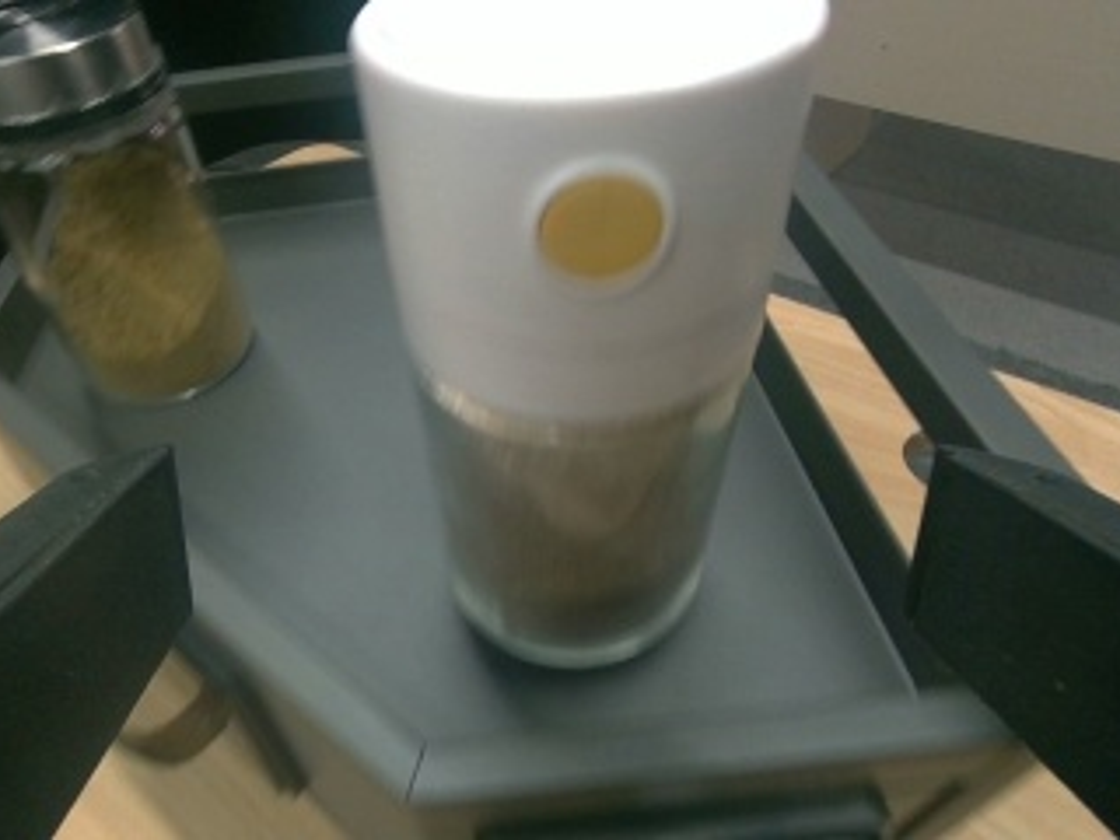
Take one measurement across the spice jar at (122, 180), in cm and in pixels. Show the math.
True size ≈ 5.2 cm
Endpoints: (3, 237), (193, 148)
Apparent size = √((193 - 3)² + (237 - 148)²) = 210 px
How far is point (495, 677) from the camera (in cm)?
17.0
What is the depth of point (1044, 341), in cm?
141.5
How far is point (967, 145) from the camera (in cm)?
188.9
